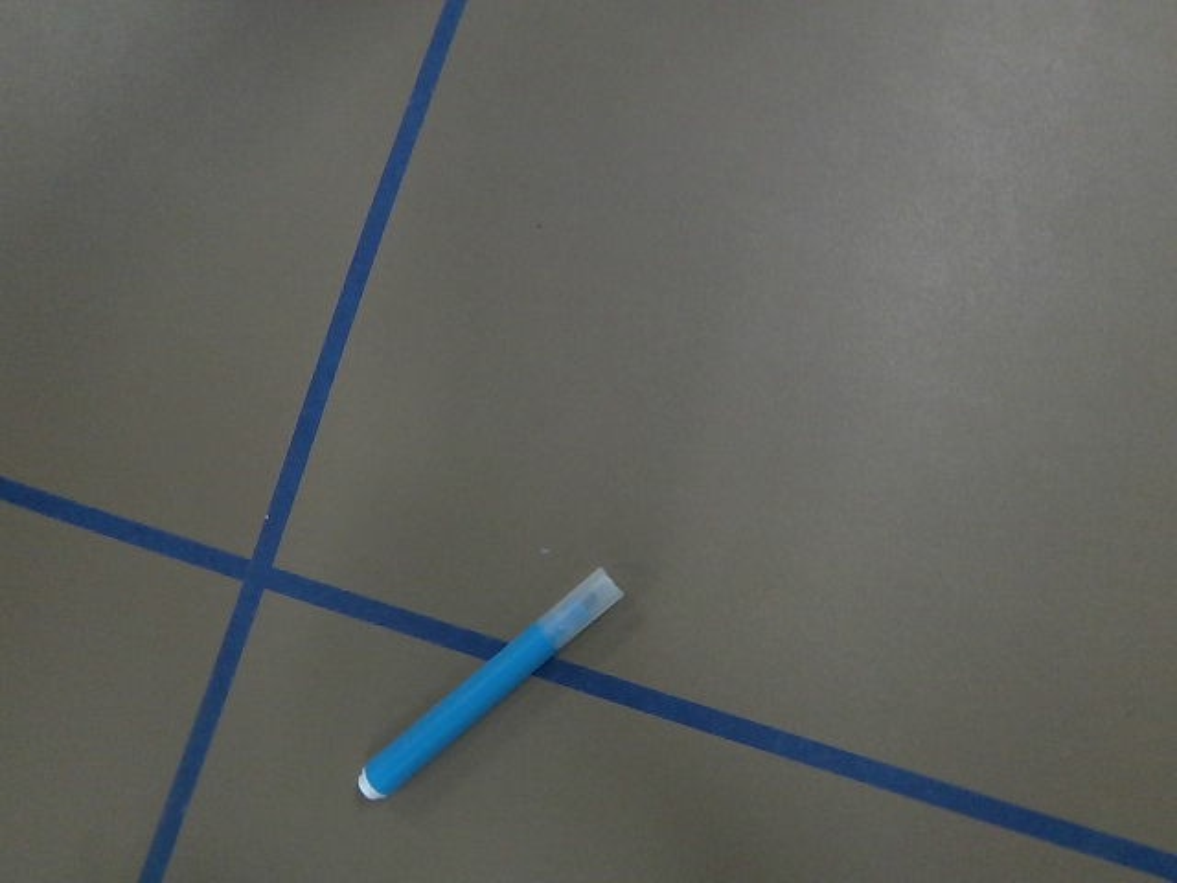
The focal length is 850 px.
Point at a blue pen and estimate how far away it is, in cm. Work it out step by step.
Position in the image: (598, 593)
Edges: (362, 793), (612, 582)
Size in the image = √((612 − 362)² + (793 − 582)²) = 327 px
Real size ≈ 13.2 cm
Distance = focal length × real size ÷ size in the image = 850 × 13.2 ÷ 327 = 34.3 cm
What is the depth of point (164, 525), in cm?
37.9
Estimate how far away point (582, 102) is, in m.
0.39
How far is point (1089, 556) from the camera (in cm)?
34.3
